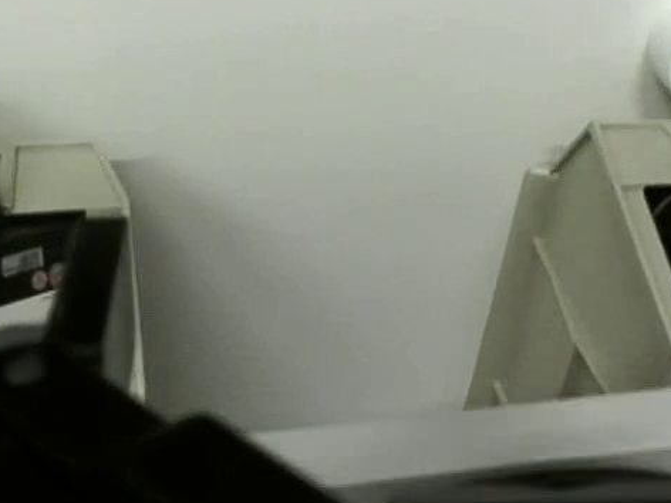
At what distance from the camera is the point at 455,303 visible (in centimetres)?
62.7

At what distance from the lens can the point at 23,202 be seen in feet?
1.488

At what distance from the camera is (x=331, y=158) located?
1.817 ft

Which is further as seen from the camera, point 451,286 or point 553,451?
point 451,286

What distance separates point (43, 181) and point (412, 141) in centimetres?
19.8

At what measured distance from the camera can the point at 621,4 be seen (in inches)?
21.15

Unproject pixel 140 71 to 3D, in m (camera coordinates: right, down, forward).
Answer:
(-0.097, -0.089, 0.507)

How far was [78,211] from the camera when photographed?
0.456 m

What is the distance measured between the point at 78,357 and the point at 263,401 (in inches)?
20.72

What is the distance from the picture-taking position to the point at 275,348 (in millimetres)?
620

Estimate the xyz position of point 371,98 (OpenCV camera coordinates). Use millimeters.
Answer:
(18, -79, 539)

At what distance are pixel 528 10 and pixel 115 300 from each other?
43.5 cm

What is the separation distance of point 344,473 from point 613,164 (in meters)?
0.332

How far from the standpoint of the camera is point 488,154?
1.874 ft

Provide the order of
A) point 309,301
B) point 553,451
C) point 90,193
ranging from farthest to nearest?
1. point 309,301
2. point 90,193
3. point 553,451

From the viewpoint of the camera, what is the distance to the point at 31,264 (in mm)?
438

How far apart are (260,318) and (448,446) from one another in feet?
1.186

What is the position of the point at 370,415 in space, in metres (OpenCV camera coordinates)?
(0.021, 0.103, 0.663)

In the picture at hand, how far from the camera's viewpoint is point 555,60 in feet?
1.796

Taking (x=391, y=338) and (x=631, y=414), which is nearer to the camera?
(x=631, y=414)

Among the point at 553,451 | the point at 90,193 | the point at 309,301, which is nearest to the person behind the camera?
the point at 553,451

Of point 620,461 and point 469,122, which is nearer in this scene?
point 620,461

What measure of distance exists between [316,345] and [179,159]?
152 mm
